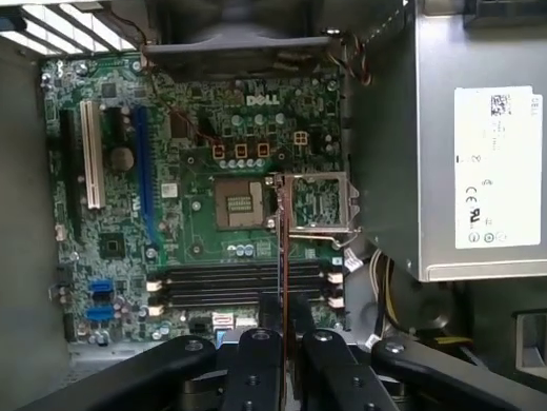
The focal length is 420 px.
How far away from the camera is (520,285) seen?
27.8 cm

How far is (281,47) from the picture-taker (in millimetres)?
200

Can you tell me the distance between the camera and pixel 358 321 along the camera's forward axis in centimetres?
37.6

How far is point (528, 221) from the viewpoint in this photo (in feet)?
0.695

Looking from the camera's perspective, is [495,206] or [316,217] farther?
[316,217]

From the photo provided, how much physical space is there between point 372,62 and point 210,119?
0.449 feet

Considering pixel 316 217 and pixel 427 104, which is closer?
pixel 427 104

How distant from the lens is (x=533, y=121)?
205 millimetres

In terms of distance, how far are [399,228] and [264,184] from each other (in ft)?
0.448

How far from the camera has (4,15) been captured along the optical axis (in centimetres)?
19.6

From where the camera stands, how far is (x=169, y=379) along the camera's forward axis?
9.9 cm

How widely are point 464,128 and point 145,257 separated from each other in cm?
26.3

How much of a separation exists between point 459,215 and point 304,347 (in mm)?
130

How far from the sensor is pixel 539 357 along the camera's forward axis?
0.735ft

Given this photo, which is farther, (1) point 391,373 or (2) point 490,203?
(2) point 490,203

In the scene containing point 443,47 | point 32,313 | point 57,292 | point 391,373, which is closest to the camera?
point 391,373

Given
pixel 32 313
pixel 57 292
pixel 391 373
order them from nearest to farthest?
1. pixel 391 373
2. pixel 32 313
3. pixel 57 292

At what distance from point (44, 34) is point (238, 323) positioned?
263 millimetres

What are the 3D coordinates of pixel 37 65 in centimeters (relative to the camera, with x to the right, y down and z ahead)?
(-19.5, -11.5, 32.8)

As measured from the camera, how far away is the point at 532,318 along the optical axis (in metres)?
0.222

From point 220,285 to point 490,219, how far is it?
0.710 feet

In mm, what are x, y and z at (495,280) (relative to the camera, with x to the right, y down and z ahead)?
(166, 56, 318)

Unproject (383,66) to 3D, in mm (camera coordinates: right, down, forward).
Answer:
(65, -83, 248)
